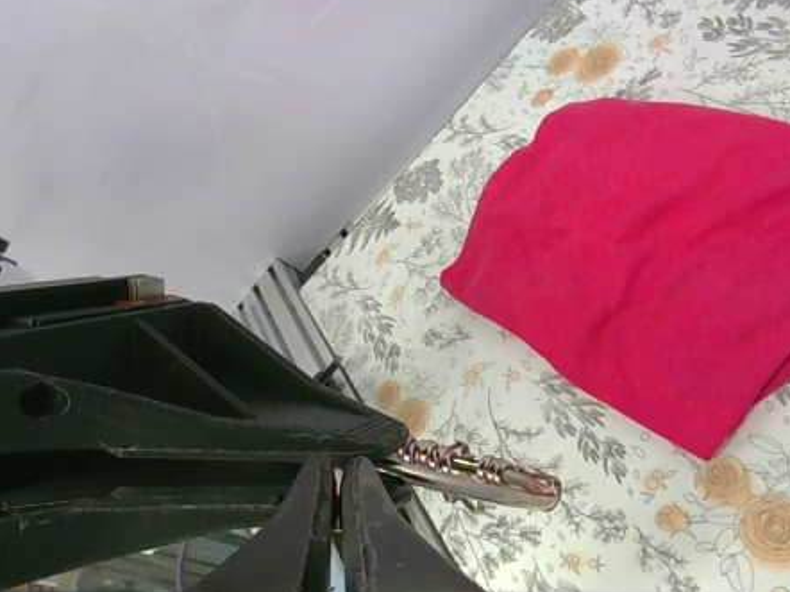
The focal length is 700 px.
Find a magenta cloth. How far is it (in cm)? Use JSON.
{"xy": [680, 251], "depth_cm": 47.7}
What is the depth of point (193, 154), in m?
0.729
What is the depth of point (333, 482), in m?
0.129
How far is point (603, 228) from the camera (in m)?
0.515
